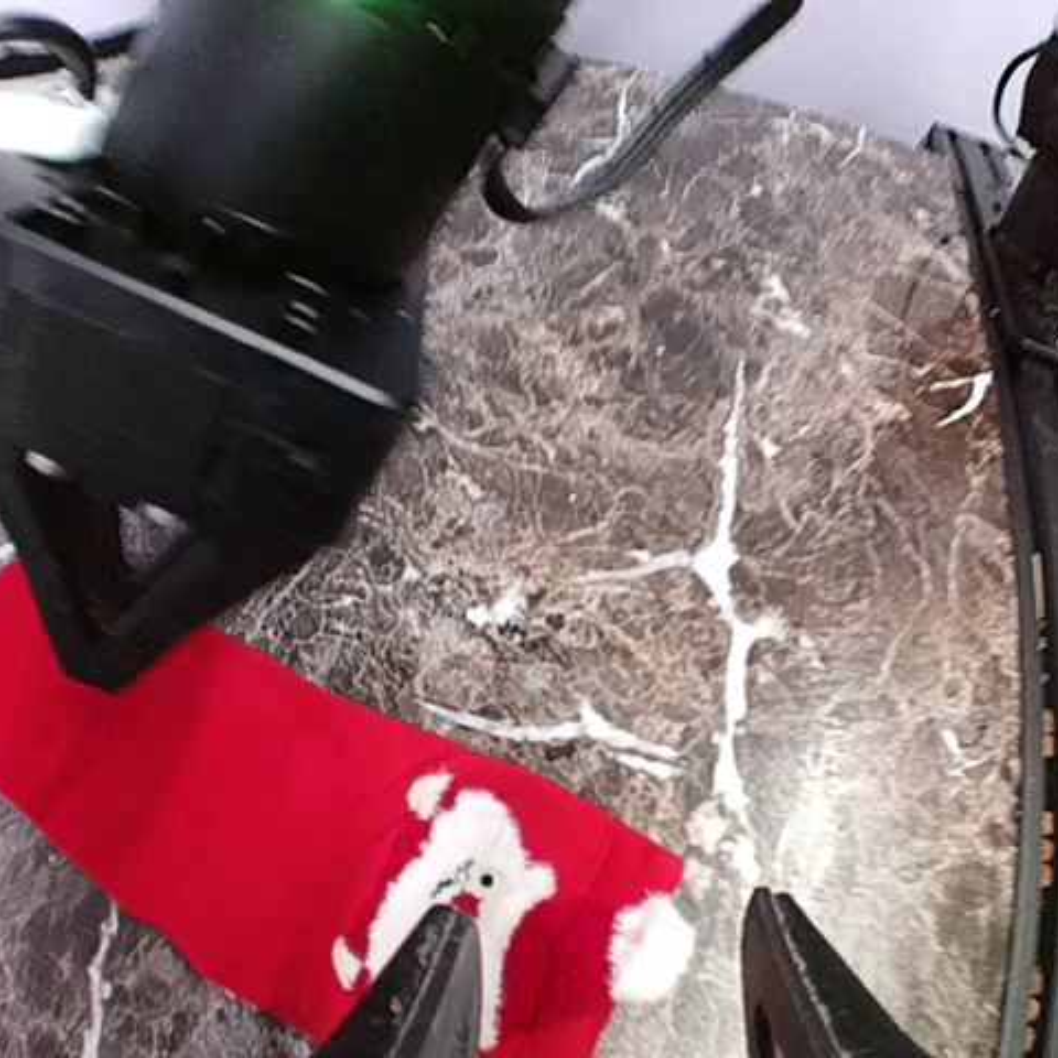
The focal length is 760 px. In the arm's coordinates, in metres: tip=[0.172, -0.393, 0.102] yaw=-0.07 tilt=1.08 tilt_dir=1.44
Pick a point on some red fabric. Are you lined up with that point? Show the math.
Red fabric: pixel (228, 799)
Spot straight below the gripper: (563, 973)
Gap right in the image ≈ -0.087 m
Gap up in the image ≈ 0.036 m
Image right, in the arm's axes = (cos(yaw), sin(yaw)) = (cos(-0.07), sin(-0.07)) = (0.998, -0.070)
Image up, in the arm's axes = (-sin(yaw), cos(yaw)) = (0.070, 0.998)
Move = gap right × image right + gap up × image up = -0.087 × (0.998, -0.070) + 0.036 × (0.070, 0.998) = (-0.084, 0.042) m
New position = tip + move = (0.172, -0.393) + (-0.084, 0.042) = (0.088, -0.351) m
Distance to move = √((-0.084)² + 0.042²) = 0.094 m
Lined up (within 0.02 m)? 0.094 ≥ 0.02, so no
